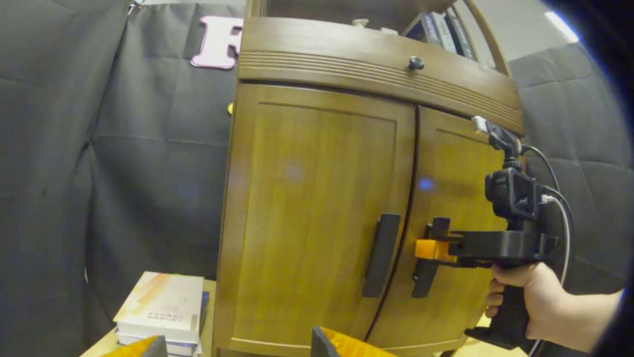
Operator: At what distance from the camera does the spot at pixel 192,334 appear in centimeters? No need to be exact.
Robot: around 40 centimeters
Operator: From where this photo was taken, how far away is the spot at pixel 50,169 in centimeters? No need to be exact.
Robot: around 49 centimeters
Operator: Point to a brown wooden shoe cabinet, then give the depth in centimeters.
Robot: 320,212, 42 centimeters
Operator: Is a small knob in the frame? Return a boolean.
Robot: true
